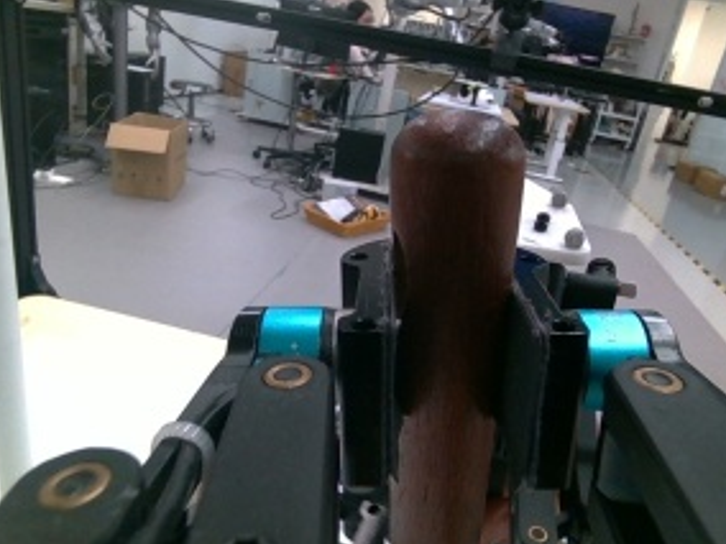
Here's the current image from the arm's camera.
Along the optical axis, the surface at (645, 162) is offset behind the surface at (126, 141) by 2.46 metres.
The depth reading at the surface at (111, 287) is 2.02 metres.
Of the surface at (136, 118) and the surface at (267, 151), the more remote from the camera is the surface at (267, 151).
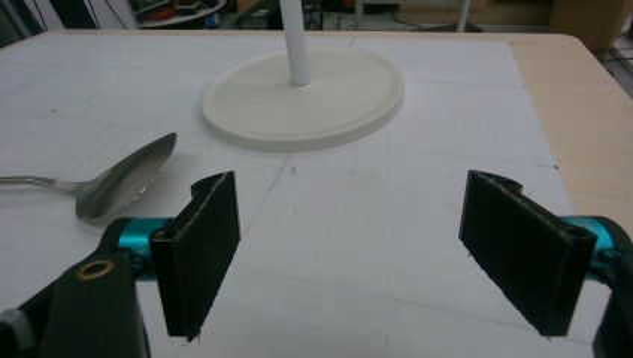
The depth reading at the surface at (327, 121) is 0.28 metres.
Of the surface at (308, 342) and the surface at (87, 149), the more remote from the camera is the surface at (87, 149).
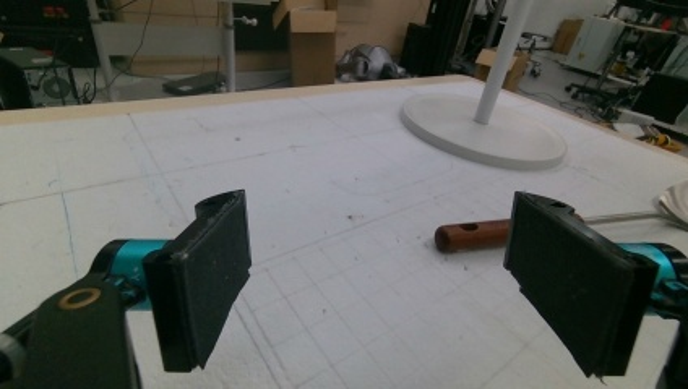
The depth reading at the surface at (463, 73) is 3.28 metres.
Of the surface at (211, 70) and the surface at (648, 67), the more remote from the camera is the surface at (648, 67).
